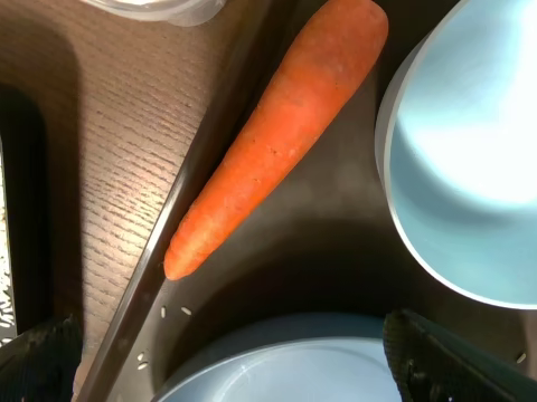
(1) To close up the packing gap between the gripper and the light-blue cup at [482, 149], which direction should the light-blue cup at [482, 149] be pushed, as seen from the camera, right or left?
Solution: left
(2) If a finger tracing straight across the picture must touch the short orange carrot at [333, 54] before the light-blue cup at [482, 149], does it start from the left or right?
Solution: left
